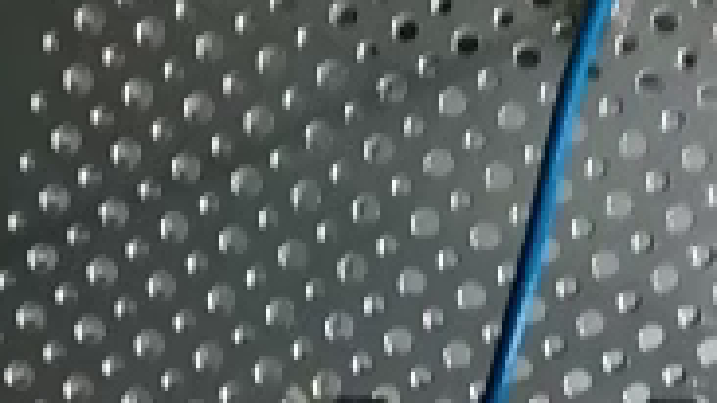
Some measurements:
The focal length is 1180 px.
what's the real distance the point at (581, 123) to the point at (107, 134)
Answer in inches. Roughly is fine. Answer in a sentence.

A straight line from the point at (581, 123) to the point at (107, 134) would be 6 inches long.

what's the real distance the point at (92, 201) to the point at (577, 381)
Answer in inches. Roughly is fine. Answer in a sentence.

A straight line from the point at (92, 201) to the point at (577, 381) would be 7 inches long.

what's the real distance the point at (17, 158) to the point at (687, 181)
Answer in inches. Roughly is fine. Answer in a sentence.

A straight line from the point at (17, 158) to the point at (687, 181) would be 9 inches long.

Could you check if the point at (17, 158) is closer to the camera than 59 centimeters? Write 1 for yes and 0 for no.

1

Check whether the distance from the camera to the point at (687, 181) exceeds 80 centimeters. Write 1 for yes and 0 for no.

0

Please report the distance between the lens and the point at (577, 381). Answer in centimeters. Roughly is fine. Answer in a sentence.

The depth of the point at (577, 381) is 37 centimeters.

